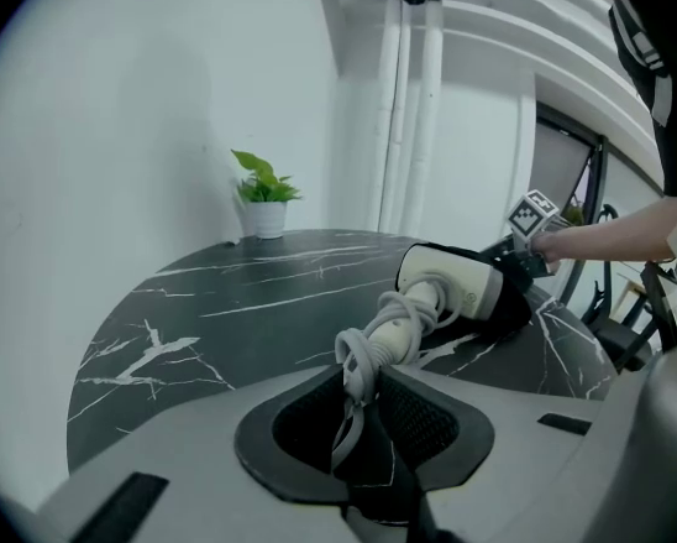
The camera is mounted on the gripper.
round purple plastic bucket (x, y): not in the image
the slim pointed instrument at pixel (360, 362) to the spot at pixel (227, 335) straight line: no slim pointed instrument in this image
